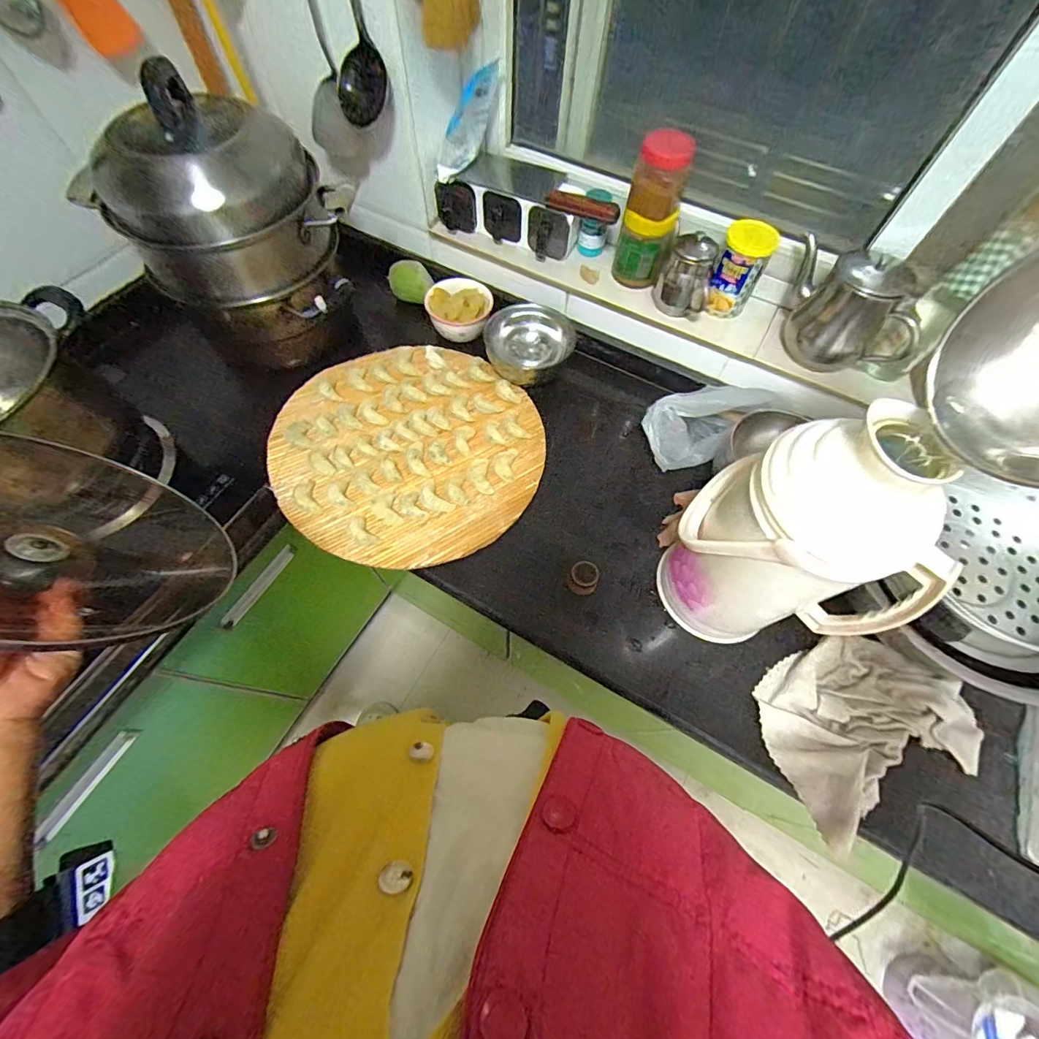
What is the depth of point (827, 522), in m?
0.421
